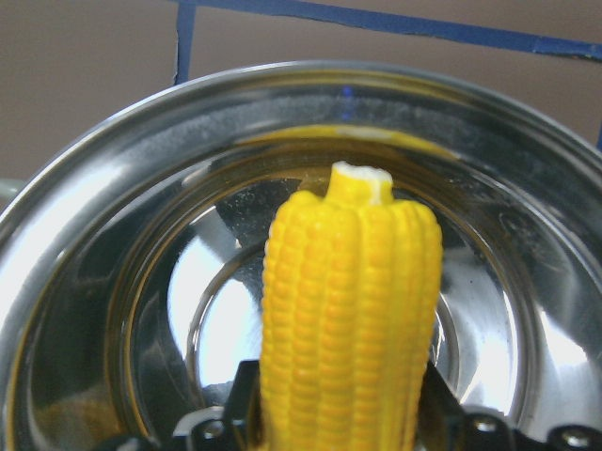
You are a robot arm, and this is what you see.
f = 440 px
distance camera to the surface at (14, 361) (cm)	14.2
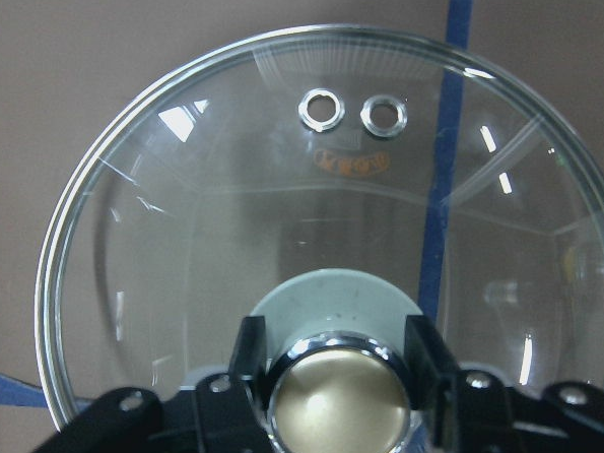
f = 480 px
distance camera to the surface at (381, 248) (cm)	21.9
